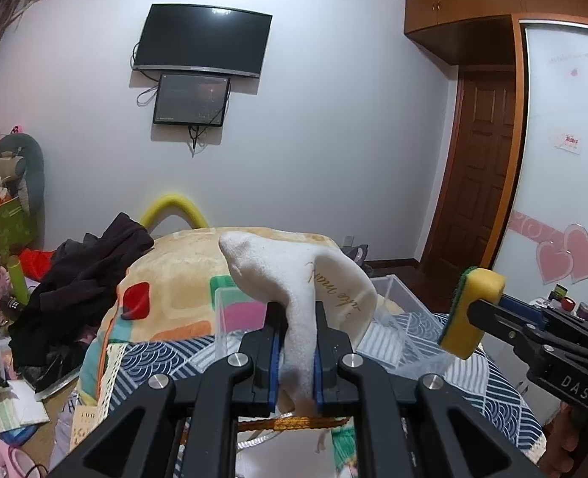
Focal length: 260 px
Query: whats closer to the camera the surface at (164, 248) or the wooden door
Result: The surface at (164, 248)
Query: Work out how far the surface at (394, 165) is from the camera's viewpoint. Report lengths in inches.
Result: 74.4 inches
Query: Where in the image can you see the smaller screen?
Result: (191, 99)
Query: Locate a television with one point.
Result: (203, 40)
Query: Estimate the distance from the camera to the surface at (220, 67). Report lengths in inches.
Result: 45.3 inches
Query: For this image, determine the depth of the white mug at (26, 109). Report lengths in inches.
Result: This image doesn't seem to have a white mug in it.
